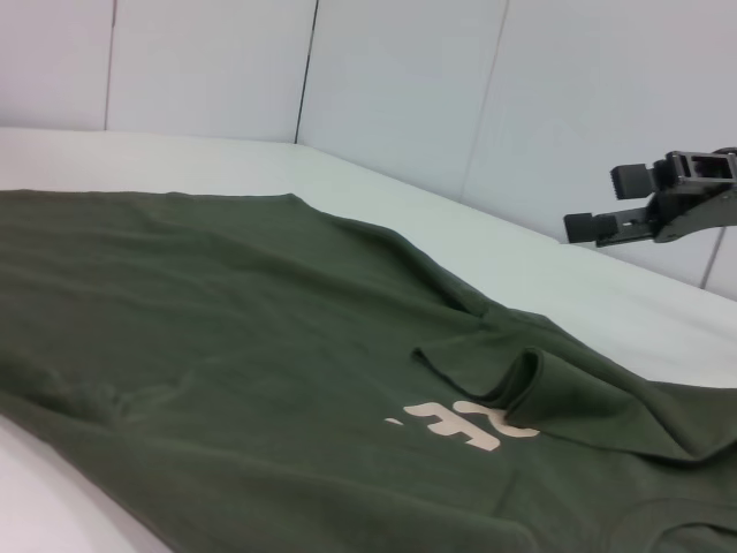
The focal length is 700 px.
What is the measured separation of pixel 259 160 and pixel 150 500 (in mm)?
881

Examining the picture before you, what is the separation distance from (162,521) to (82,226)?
41.1cm

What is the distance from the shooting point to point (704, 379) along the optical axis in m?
0.58

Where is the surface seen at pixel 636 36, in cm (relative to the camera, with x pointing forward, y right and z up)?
(92.8, 36.0, 32.1)

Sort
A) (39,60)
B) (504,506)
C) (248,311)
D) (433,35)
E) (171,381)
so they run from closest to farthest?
(504,506), (171,381), (248,311), (39,60), (433,35)

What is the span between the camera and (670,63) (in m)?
0.90

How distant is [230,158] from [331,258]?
0.47 meters

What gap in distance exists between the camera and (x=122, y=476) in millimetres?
306

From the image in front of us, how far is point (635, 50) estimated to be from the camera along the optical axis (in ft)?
3.05

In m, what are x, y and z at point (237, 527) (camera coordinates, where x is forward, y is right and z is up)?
(0.289, -0.050, -0.101)

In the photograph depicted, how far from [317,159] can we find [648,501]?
0.96 metres

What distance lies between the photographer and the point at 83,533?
0.894ft

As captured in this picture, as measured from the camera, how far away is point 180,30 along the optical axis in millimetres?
1119

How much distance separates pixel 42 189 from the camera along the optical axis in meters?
0.72

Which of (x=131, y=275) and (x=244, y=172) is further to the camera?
(x=244, y=172)

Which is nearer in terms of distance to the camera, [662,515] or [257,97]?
[662,515]

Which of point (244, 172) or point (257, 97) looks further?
point (257, 97)

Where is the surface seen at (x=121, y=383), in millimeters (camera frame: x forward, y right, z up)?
(381, -129, -55)

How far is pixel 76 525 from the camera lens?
276mm

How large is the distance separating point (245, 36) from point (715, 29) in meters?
0.73

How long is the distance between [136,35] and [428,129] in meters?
0.48

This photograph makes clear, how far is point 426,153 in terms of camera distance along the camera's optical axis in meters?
1.18

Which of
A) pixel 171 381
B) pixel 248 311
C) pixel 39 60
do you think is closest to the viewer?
pixel 171 381
